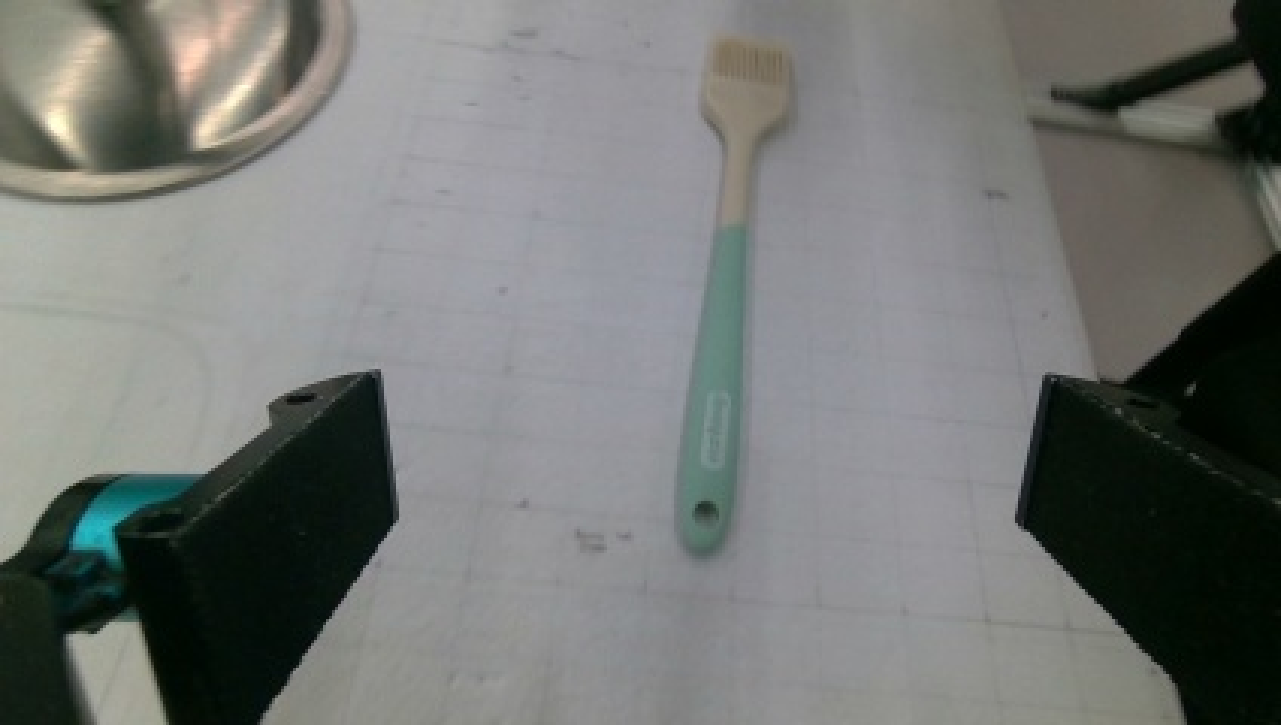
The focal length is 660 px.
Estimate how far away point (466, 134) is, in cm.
23.8
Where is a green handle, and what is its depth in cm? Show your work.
Position in the image: (714, 400)
Opposite edges: (691, 385), (742, 391)
Apparent size = sqrt((742 - 691)^2 + (391 - 385)^2) = 51 px
Real size ≈ 1.6 cm
Distance = focal length * real size / apparent size = 660 * 1.6 / 51 = 20.7 cm
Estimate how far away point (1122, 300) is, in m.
1.021
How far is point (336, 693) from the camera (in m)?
0.160
